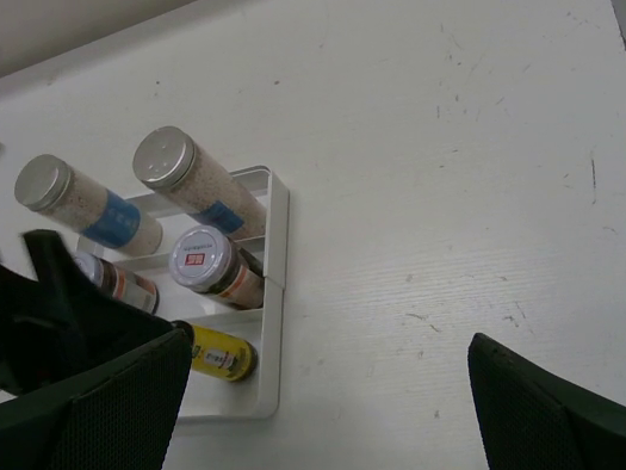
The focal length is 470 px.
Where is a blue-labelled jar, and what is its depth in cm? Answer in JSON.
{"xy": [51, 189], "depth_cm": 44.2}
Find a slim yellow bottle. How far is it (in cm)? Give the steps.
Pixel: (223, 356)
Endpoints: (206, 372), (218, 331)
Size in pixels = √((218 - 206)² + (372 - 331)²) = 43 px
Real size ≈ 3.9 cm
Depth = focal length · real size / size in pixels = 470 · 3.9 / 43 = 42.6 cm
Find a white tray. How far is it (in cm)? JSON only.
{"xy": [210, 397], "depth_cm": 48.7}
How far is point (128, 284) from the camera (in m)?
0.504
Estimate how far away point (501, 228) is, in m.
0.439
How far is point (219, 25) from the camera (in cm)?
68.6
